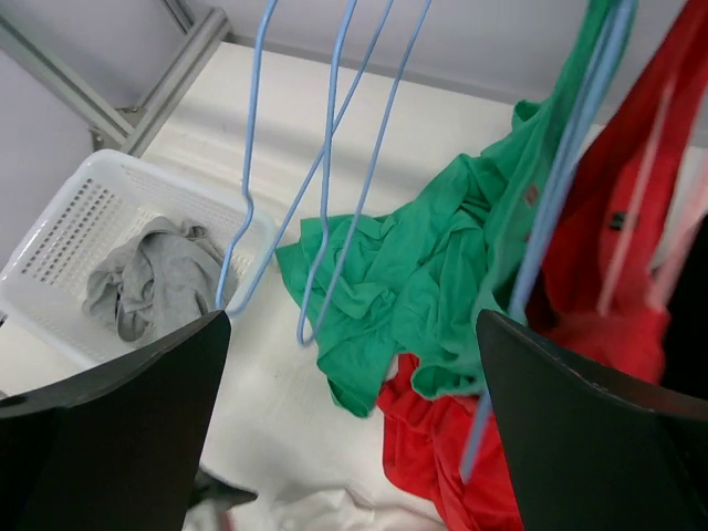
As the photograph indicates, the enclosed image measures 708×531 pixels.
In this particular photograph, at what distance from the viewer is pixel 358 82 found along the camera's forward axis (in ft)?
2.37

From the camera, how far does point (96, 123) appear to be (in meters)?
0.67

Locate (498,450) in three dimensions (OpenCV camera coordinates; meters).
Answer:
(0.142, 0.179, 0.427)

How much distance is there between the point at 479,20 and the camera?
58.2 cm

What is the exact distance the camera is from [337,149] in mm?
682

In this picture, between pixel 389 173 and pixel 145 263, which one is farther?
pixel 389 173

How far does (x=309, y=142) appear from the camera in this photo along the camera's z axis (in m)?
0.70

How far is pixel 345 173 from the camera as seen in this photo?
66.3cm

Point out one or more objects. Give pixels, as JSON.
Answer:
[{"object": "blue hanger", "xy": [561, 188]}]

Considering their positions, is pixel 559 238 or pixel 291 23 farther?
pixel 291 23

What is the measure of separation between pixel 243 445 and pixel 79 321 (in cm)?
31.1

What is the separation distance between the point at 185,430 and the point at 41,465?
0.172 ft

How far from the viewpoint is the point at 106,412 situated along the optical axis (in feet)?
0.26

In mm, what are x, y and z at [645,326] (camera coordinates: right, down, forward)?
(109, 21, 161)

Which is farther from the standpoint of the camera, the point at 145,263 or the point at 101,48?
the point at 101,48

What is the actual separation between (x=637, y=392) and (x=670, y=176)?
26.0 cm

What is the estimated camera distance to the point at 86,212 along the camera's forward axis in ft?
2.13

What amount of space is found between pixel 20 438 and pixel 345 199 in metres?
0.60
